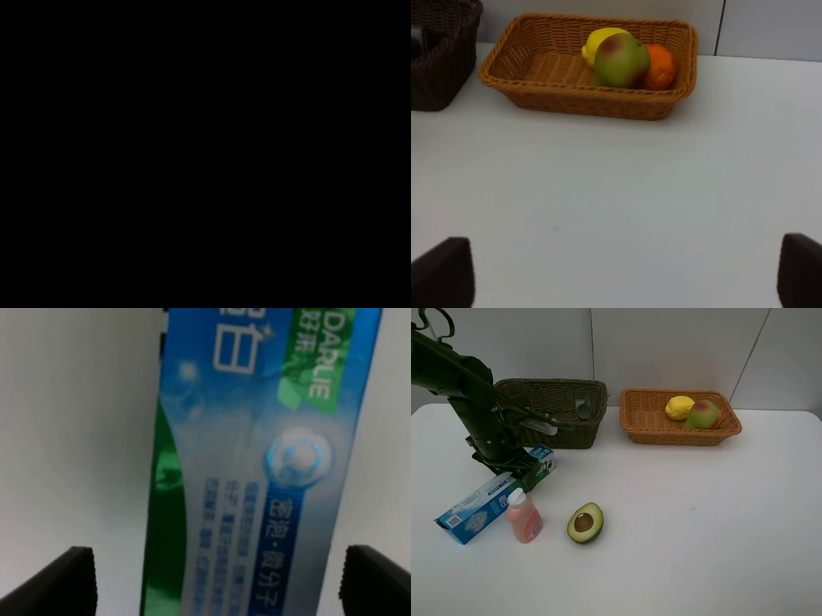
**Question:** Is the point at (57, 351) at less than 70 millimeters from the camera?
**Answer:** no

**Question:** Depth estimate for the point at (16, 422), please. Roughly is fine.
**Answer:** 136 millimeters

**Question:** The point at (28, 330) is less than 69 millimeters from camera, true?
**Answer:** no

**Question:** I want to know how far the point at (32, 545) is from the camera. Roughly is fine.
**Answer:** 151 millimeters

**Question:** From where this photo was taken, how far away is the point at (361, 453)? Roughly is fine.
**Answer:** 143 millimeters

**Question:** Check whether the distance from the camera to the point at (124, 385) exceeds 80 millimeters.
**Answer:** yes

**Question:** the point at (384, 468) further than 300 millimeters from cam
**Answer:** no

